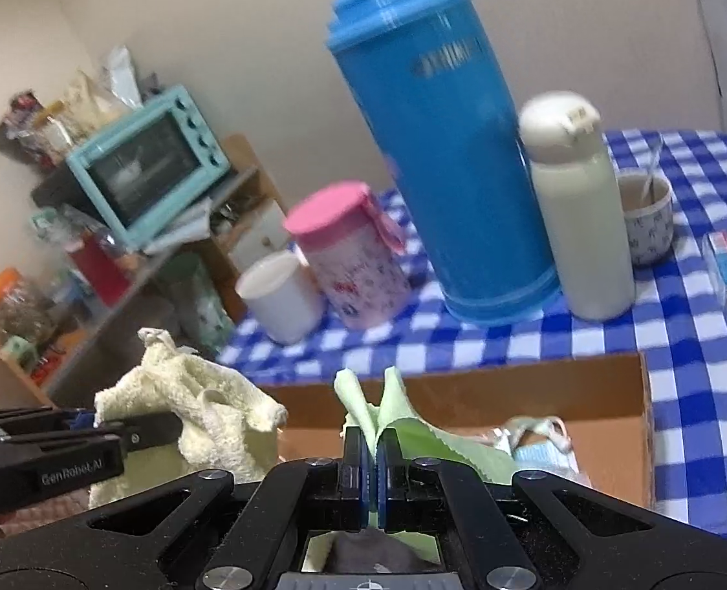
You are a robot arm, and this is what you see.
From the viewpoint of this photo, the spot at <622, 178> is 420 mm away.
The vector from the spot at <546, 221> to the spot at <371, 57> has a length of 188 mm.
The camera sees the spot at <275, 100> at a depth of 1215 mm.
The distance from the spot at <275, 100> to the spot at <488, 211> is 1001 mm.
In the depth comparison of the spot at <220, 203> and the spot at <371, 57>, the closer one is the spot at <371, 57>.
